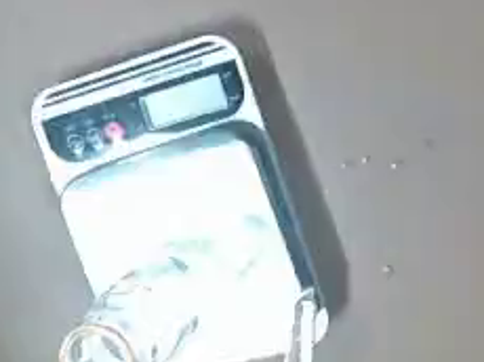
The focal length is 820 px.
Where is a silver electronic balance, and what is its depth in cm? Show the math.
Location: (156, 146)
Edge pixels: (73, 239), (283, 184)
Size in pixels = √((283 - 73)² + (239 - 184)²) = 217 px
True size ≈ 14.1 cm
Depth = focal length × true size / size in pixels = 820 × 14.1 / 217 = 53.3 cm
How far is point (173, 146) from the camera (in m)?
0.499
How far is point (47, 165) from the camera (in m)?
0.546
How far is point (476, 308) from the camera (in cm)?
51.2
